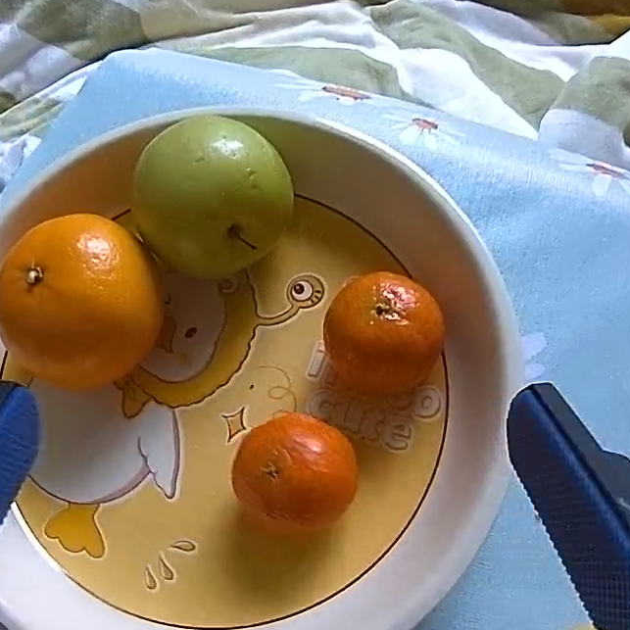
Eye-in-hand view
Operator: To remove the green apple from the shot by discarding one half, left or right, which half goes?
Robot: left
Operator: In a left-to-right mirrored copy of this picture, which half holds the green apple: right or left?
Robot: right
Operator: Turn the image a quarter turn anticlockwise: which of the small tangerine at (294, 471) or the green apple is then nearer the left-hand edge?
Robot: the green apple
